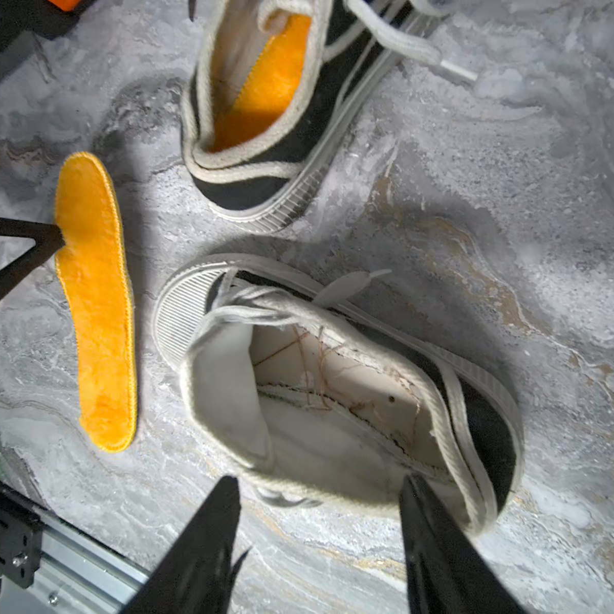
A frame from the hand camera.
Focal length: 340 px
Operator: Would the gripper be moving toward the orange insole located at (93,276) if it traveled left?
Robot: yes
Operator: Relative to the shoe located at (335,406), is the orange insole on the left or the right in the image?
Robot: left
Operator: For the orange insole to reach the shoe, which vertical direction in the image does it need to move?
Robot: down
